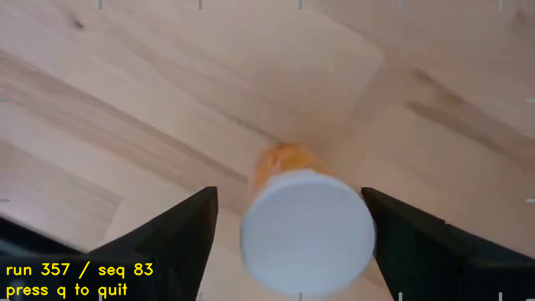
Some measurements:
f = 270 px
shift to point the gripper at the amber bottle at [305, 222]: 0.3 cm right / 0.2 cm down
